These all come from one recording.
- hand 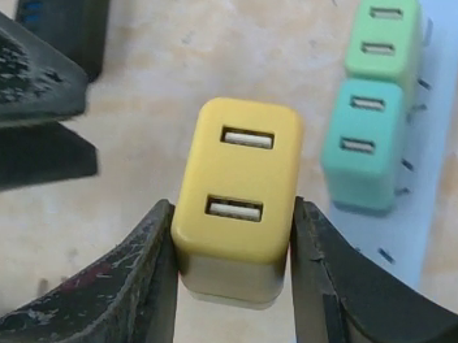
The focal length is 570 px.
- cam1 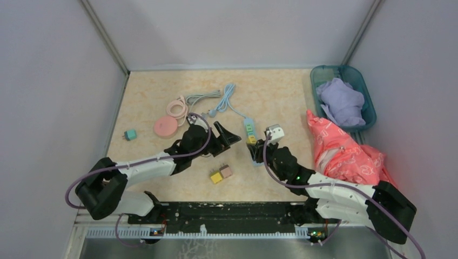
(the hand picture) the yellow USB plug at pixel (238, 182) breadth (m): 0.025
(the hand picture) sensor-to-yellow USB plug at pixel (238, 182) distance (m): 0.125
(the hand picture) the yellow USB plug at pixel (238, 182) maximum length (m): 0.048
